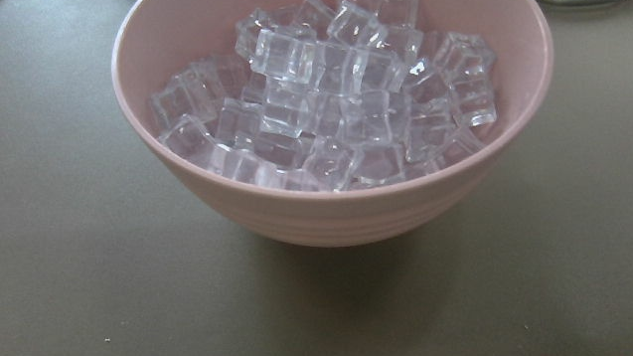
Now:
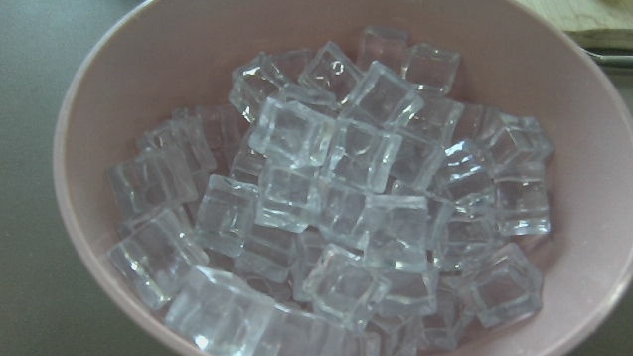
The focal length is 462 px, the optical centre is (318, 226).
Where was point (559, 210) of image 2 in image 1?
[502, 101]
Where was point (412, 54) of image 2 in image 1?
out of view
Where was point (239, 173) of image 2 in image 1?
[247, 100]
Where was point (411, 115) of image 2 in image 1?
[379, 42]
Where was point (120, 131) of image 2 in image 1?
[155, 72]
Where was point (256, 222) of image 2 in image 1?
[263, 130]
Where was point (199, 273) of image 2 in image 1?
[220, 150]
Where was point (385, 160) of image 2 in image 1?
[356, 70]
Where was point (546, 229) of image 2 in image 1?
[493, 117]
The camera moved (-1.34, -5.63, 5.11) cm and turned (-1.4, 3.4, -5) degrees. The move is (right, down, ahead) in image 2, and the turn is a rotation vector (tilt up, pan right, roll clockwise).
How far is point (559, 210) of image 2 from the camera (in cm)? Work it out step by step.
Match in image 1: (502, 101)
Lens distortion: small
With the camera's turn undone = (502, 101) rotated by (1.4, -3.4, 5) degrees = (482, 107)
Shift in y = 107 − 210 = -103 px
Pixels from centre = 107 − 226 = -119 px
Depth = (focal length × move down − pixels from centre × move ahead) ÷ shift = (462 × (-5.63) − (-119) × 5.11) ÷ (-103) = (-2601.06 − (-608.09)) ÷ (-103) = -1992.97 ÷ (-103) = 19.3 cm
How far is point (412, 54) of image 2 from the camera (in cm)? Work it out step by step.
Match in image 1: out of view, so can't triangulate
Estimated depth ≈ 22.9 cm
